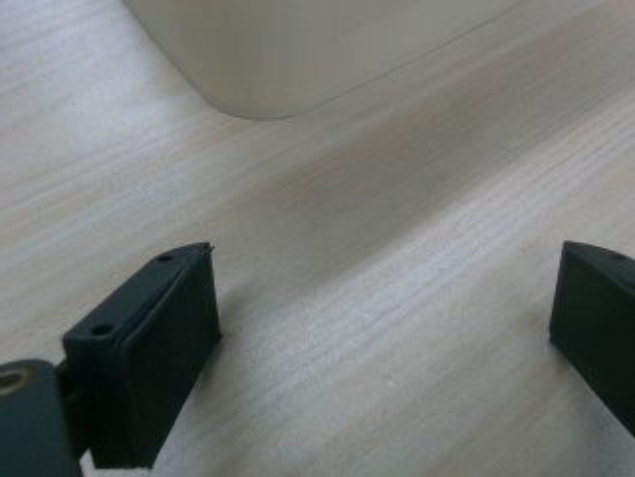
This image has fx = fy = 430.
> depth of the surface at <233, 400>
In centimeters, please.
around 10cm
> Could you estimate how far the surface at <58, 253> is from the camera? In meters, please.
around 0.12m
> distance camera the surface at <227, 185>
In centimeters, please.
around 13cm
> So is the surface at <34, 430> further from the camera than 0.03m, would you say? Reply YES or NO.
YES
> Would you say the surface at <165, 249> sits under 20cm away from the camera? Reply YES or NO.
YES
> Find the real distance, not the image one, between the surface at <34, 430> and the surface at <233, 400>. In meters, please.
around 0.06m
